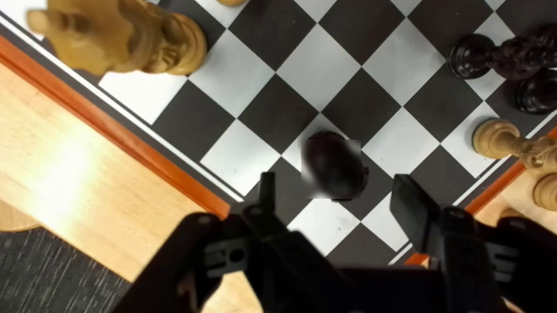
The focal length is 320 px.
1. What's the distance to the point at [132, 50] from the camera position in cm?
10.3 cm
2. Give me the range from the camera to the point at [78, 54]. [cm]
9.4 cm
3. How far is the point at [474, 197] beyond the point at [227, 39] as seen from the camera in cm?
3.9 cm
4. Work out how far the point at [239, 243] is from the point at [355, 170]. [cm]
7.7 cm
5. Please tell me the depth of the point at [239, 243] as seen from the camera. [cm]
11.3 cm
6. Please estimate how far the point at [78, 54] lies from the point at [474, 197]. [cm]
25.8 cm
